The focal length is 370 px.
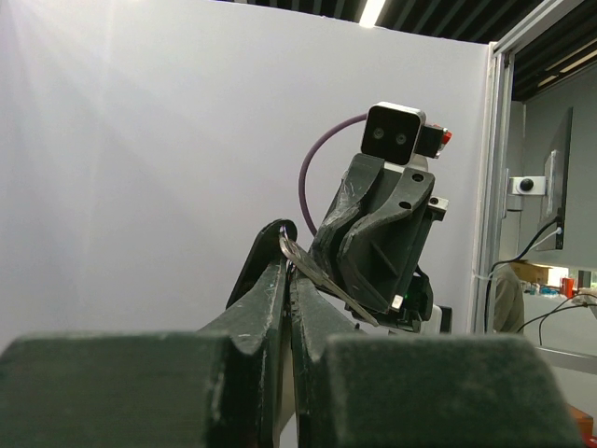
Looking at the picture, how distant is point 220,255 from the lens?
722 millimetres

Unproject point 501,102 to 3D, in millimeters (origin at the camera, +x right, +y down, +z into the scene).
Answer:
(435, -258, 750)

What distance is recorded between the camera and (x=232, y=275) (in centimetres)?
72.3

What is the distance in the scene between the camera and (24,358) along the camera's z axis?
3.3 centimetres

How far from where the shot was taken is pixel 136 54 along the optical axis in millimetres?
709

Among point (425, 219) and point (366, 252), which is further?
point (425, 219)

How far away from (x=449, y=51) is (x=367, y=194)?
68.9 centimetres

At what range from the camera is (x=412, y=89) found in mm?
757

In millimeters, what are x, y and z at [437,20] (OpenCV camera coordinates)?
(1247, -1771, 3102)

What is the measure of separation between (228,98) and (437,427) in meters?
0.757

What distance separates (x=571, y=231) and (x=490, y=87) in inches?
132.02

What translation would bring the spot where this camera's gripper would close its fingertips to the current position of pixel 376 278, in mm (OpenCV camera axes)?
(53, 13, 73)

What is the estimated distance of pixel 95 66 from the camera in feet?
2.314

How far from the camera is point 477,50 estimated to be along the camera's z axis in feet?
2.528

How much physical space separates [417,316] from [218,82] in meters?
0.585

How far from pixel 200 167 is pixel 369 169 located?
0.523 meters

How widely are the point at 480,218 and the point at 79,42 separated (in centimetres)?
87.4

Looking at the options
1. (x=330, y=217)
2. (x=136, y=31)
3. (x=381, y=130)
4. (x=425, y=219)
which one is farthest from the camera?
(x=136, y=31)

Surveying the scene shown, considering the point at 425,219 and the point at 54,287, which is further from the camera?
the point at 54,287

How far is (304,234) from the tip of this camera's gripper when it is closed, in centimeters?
58.8

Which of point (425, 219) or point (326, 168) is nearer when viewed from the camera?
point (425, 219)

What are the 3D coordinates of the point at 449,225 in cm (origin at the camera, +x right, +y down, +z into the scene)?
(33.0, -0.2, 76.3)

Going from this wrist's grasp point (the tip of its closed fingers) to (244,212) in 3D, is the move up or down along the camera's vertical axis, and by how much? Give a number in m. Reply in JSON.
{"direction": "up", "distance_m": 0.047}

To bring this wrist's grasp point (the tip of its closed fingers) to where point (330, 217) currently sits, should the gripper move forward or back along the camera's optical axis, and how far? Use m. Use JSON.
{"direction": "forward", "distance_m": 0.045}

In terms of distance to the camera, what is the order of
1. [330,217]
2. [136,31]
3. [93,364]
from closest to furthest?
[93,364]
[330,217]
[136,31]

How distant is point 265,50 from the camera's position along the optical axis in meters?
0.729

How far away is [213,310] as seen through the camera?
720 mm
